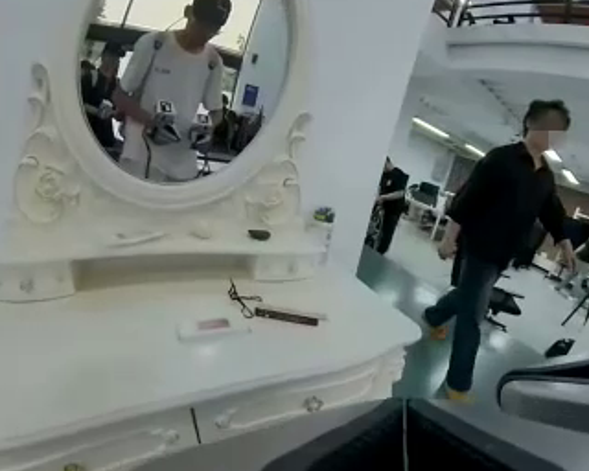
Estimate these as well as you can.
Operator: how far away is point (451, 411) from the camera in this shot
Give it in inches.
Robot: 2.9
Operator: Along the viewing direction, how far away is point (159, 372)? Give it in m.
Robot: 0.389
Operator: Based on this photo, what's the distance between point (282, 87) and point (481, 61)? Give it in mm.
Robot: 2796
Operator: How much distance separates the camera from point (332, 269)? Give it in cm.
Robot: 83.2
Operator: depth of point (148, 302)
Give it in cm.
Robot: 54.8
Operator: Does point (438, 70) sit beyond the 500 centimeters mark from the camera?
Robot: no
